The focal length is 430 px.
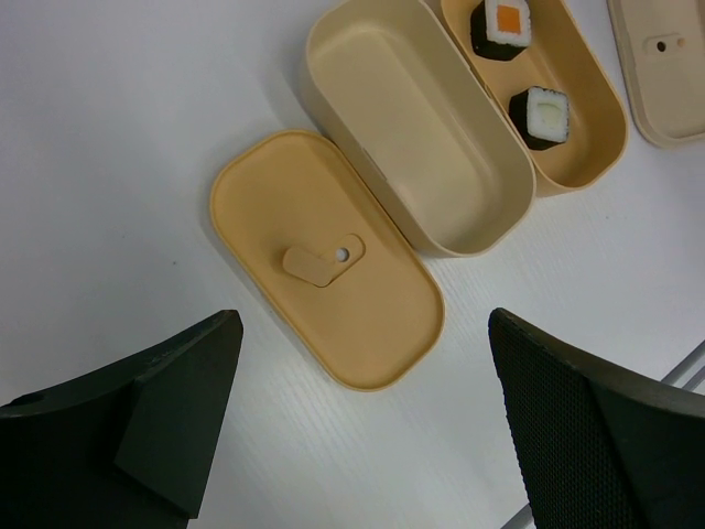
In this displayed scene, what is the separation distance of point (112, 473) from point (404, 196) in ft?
0.885

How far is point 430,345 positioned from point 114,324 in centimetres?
21.0

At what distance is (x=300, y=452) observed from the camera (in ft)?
0.957

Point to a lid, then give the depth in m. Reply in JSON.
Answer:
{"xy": [332, 320], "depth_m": 0.297}

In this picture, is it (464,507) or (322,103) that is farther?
(464,507)

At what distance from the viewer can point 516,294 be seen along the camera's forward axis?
0.348m

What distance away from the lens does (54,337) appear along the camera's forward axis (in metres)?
0.253

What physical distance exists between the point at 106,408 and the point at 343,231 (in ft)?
0.774

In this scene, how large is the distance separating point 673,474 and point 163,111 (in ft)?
0.996

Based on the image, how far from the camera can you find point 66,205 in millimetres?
258

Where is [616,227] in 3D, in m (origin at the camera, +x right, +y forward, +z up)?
(0.231, 0.382, 0.034)

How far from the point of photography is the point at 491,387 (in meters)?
0.338

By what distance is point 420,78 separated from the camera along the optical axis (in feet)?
1.067

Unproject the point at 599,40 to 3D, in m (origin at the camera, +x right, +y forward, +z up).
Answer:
(0.220, 0.386, 0.204)

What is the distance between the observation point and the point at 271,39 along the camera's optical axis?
298 mm

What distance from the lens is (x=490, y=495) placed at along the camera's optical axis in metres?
0.334

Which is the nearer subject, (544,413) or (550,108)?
(544,413)
